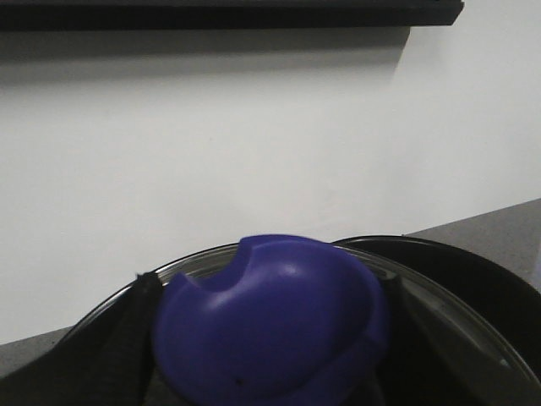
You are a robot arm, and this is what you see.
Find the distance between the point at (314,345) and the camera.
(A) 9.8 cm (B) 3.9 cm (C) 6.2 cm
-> (A) 9.8 cm
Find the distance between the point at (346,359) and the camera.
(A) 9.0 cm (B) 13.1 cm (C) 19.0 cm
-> (A) 9.0 cm
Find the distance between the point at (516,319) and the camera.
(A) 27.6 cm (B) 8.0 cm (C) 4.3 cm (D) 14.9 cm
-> (A) 27.6 cm
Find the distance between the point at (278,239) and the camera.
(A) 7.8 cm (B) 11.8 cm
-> (B) 11.8 cm
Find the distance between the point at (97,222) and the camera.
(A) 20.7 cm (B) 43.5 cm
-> (B) 43.5 cm
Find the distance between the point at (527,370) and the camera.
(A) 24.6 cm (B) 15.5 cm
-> (B) 15.5 cm
